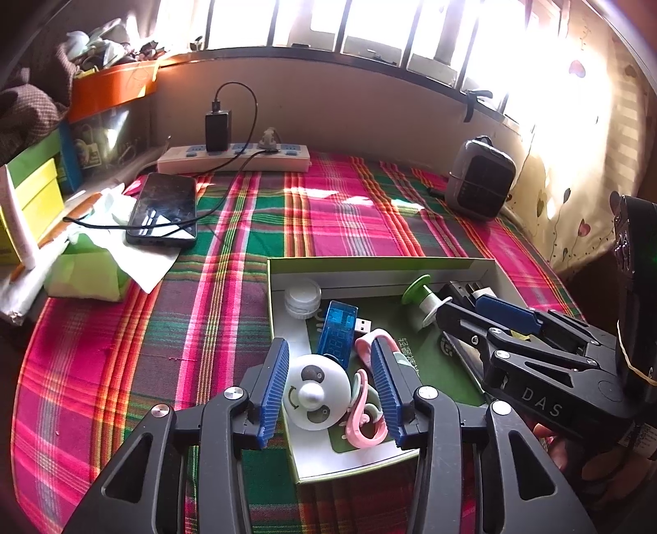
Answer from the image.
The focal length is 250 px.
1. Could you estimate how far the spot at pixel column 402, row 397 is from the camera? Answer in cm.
7.7 cm.
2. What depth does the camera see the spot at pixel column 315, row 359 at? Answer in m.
It's roughly 0.139 m from the lens.
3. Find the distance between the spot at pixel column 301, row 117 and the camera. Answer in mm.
About 439 mm.
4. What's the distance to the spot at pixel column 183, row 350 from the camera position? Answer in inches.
Looks like 6.0 in.
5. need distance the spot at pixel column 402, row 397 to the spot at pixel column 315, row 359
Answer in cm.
approx 7.0 cm
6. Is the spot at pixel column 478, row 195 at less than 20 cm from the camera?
no
